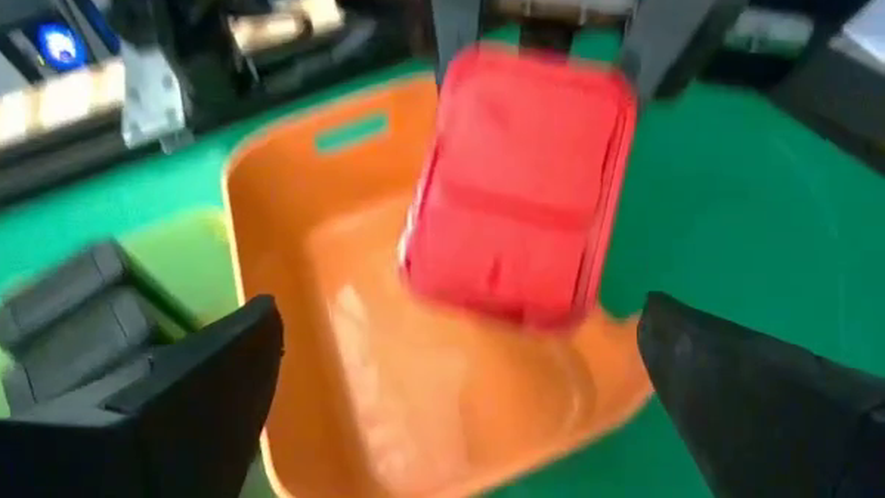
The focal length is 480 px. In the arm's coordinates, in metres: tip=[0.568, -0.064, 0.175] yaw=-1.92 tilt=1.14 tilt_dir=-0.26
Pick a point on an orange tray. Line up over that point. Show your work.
Orange tray: pixel (433, 401)
Where the gripper would land: (461, 320)
Gap right in the image ≈ -0.030 m
Gap up in the image ≈ 0.048 m, ignoring height (the point only appears below the landing spot because of the viewpoint)
Image right, in the arm's axes = (cos(yaw), sin(yaw)) = (cos(-1.92), sin(-1.92)) = (-0.342, -0.940)
Image up, in the arm's axes = (-sin(yaw), cos(yaw)) = (0.940, -0.342)
Move = gap right × image right + gap up × image up = -0.030 × (-0.342, -0.940) + 0.048 × (0.940, -0.342) = (0.055, 0.012) m
Goal = tip + move = (0.568, -0.064) + (0.055, 0.012) = (0.623, -0.052) m
Length of the move = √(0.055² + 0.012²) = 0.056 m
Lined up before the move (within 0.02 m)? 0.056 ≥ 0.02, so no
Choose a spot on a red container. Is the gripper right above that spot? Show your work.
Red container: pixel (506, 240)
Where the gripper would land: (461, 320)
Gap right in the image ≈ 0.012 m
Gap up in the image ≈ 0.013 m
Image right, in the arm's axes = (cos(yaw), sin(yaw)) = (cos(-1.92), sin(-1.92)) = (-0.342, -0.940)
Image up, in the arm's axes = (-sin(yaw), cos(yaw)) = (0.940, -0.342)
Move = gap right × image right + gap up × image up = 0.012 × (-0.342, -0.940) + 0.013 × (0.940, -0.342) = (0.008, -0.016) m
Goal = tip + move = (0.568, -0.064) + (0.008, -0.016) = (0.576, -0.080) m
Length of the move = √(0.008² + (-0.016)²) = 0.018 m
Lined up (within 0.02 m)? 0.018 < 0.02, so yes
